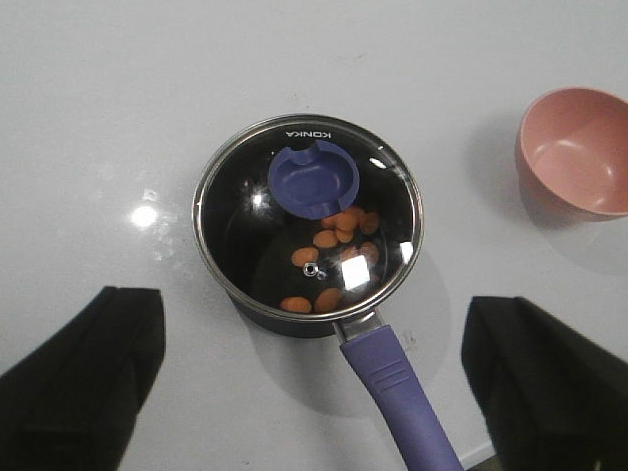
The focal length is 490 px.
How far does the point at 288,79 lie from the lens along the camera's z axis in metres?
0.520

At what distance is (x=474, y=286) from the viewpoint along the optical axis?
17.36 inches

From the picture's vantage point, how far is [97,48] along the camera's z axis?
523 millimetres

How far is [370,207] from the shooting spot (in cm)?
39.7

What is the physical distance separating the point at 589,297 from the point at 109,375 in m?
0.457

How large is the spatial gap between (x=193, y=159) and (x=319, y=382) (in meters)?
0.241

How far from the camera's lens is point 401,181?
37.8 cm

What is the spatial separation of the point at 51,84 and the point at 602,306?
1.877 feet

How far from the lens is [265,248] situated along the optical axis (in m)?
0.380

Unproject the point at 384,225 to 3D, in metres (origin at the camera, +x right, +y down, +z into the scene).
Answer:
(0.055, -0.008, 0.382)

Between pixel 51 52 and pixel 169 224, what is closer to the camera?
pixel 169 224

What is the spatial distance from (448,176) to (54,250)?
37.2 cm

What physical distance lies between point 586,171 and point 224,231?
1.163 feet

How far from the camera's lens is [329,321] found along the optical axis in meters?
0.337

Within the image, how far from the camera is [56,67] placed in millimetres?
512

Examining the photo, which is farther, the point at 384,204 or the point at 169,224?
the point at 169,224

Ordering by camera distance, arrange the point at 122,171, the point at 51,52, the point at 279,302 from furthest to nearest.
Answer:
1. the point at 51,52
2. the point at 122,171
3. the point at 279,302

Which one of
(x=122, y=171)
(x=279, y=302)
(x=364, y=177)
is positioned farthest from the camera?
(x=122, y=171)

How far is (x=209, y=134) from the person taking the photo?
1.610ft

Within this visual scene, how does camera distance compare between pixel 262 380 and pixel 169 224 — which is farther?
pixel 169 224

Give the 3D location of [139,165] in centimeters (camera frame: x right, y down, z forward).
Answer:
(-16.9, -6.8, 47.4)

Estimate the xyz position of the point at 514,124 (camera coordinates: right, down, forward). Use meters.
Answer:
(0.210, -0.116, 0.511)

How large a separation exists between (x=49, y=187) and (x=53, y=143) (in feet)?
0.159
